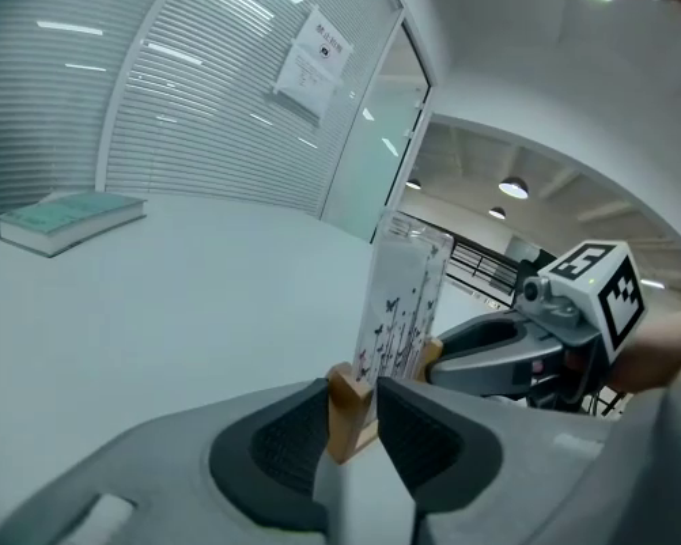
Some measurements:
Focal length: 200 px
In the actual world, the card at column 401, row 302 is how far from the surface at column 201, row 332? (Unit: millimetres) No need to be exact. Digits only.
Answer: 179
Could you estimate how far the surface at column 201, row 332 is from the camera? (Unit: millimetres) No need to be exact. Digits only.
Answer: 170
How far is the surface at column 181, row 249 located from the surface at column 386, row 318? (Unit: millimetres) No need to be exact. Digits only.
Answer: 346
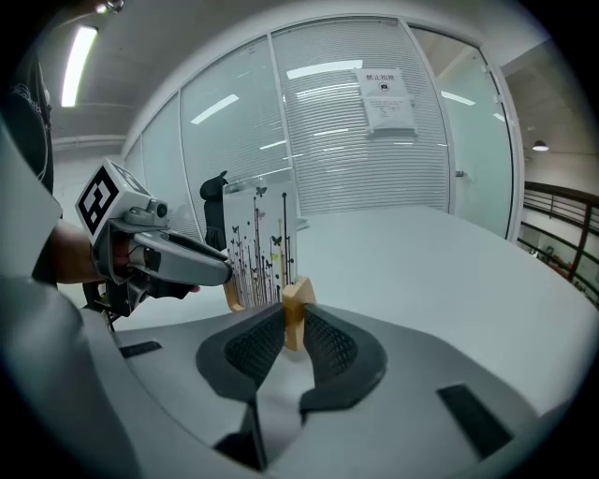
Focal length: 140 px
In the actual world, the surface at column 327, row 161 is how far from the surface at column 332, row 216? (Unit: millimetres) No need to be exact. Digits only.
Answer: 375
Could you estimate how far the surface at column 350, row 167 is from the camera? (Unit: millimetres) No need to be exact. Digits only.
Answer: 816
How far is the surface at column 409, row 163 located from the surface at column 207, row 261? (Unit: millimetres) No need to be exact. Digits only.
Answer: 1098
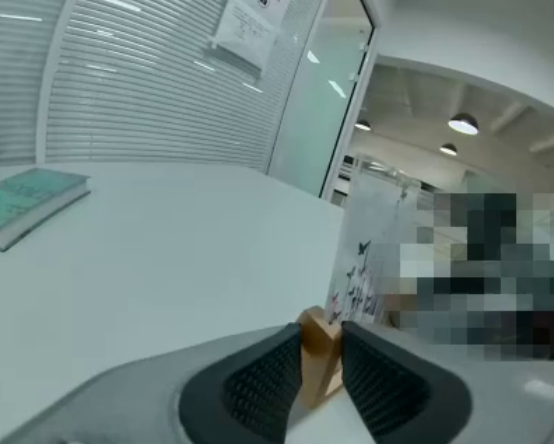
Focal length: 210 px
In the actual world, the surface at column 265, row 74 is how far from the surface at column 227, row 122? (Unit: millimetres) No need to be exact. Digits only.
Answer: 333
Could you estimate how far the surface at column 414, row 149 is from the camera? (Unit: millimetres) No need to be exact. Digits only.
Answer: 3488
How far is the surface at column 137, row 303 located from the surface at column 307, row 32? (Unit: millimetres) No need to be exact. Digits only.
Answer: 1475
